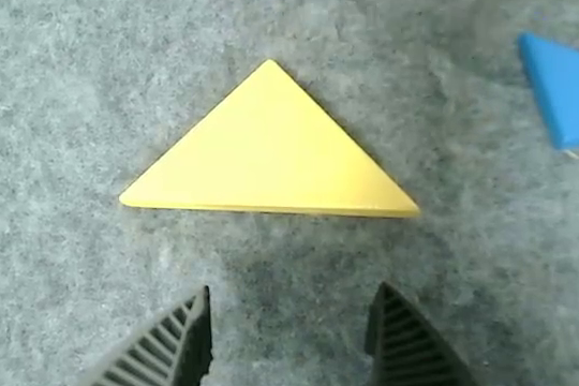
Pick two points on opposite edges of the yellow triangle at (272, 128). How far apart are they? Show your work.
True size ~ 4.4 cm
Endpoints: (269, 212), (275, 61)
Size in pixels = sqrt((275 - 269)**2 + (212 - 61)**2) = 151 px
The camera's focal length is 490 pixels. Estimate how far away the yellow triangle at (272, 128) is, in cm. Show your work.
Depth = focal length * true size / size in pixels = 490 * 4.4 / 151 = 14.3 cm
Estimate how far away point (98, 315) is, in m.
0.149
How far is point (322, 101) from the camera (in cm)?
14.0
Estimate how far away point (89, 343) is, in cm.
14.8
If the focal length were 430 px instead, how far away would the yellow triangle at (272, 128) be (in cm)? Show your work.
Depth = focal length * true size / size in pixels = 430 * 4.4 / 151 = 12.5 cm
